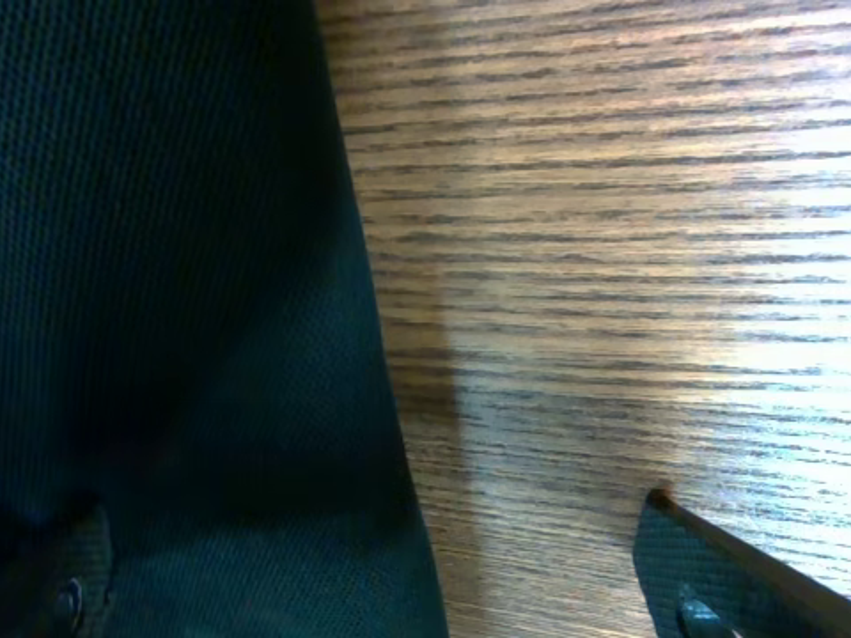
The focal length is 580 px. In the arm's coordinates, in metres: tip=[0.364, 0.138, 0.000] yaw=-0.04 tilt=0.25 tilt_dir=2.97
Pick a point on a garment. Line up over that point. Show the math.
Garment: pixel (103, 339)
Spot straight below the gripper: (389, 521)
Offset right in the image ~ -0.040 m
Offset up in the image ~ 0.033 m
Image right, in the arm's axes = (cos(yaw), sin(yaw)) = (cos(-0.04), sin(-0.04)) = (0.999, -0.040)
Image up, in the arm's axes = (-sin(yaw), cos(yaw)) = (0.040, 0.999)
Move = offset right * image right + offset up * image up = -0.040 * (0.999, -0.040) + 0.033 * (0.040, 0.999) = (-0.039, 0.035) m
New position = tip + move = (0.364, 0.138) + (-0.039, 0.035) = (0.325, 0.173) m
Length of the move = sqrt((-0.039)**2 + 0.035**2) = 0.052 m
Lined up before the move (within 0.02 m)? 0.052 >= 0.02, so no
